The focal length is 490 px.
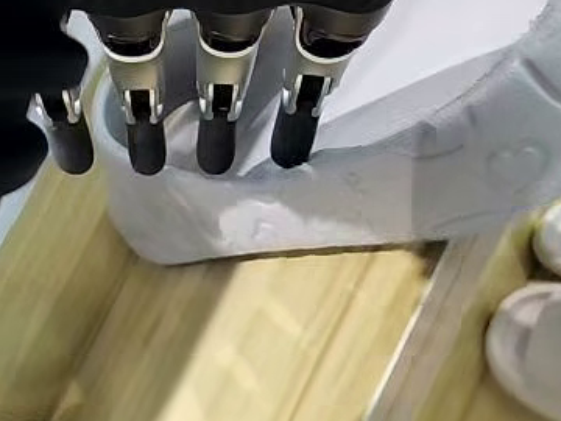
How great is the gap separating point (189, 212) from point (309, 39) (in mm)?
101

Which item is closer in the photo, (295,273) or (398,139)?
(398,139)

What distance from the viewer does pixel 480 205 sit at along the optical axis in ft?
0.475

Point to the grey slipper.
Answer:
(448, 91)

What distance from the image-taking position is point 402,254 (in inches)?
6.96

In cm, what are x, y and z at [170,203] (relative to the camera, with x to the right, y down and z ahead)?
(-4.6, -0.3, 20.3)

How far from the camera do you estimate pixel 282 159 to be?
0.525ft

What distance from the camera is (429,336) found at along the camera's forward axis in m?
0.167

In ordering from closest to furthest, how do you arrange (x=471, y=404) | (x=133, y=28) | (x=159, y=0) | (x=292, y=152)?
(x=159, y=0) < (x=133, y=28) < (x=292, y=152) < (x=471, y=404)

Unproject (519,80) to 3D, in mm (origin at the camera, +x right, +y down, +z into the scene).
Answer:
(51, -28, 122)

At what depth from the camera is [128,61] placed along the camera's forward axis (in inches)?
4.93

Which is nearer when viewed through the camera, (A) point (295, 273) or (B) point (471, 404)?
(A) point (295, 273)

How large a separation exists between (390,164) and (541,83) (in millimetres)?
37

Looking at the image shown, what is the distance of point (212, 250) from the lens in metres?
0.215

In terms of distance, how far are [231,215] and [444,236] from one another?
0.073 m

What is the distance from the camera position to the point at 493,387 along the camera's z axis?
0.358 m

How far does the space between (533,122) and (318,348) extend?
3.84 inches

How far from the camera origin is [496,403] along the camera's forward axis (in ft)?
1.167
